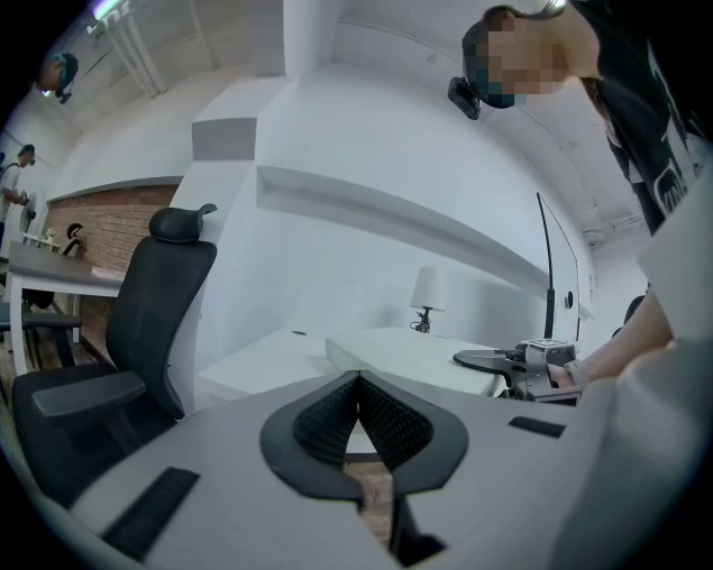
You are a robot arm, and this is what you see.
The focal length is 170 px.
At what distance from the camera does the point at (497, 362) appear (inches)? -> 7.2 inches
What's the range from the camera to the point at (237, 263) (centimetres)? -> 72.6 centimetres
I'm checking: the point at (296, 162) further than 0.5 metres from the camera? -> Yes
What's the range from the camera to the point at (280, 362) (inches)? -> 13.4 inches
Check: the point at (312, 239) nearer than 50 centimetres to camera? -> No
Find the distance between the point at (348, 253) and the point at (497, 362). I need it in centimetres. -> 77.4 centimetres
